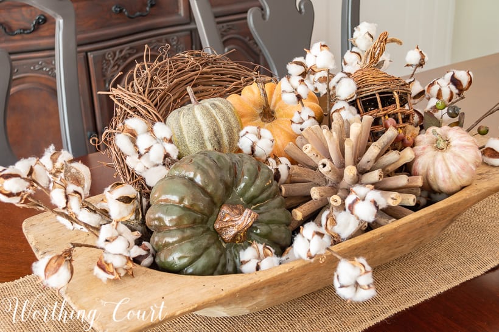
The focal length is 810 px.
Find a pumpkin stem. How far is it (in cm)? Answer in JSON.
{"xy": [234, 222], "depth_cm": 107.9}
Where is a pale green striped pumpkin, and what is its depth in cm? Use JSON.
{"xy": [204, 126], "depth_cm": 127.1}
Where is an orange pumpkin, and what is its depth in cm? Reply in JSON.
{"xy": [272, 112], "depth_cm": 144.6}
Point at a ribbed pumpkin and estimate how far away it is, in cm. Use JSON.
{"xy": [215, 213], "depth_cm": 110.4}
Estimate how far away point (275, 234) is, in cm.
111.4
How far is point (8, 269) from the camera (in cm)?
122.4
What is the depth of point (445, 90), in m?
1.34
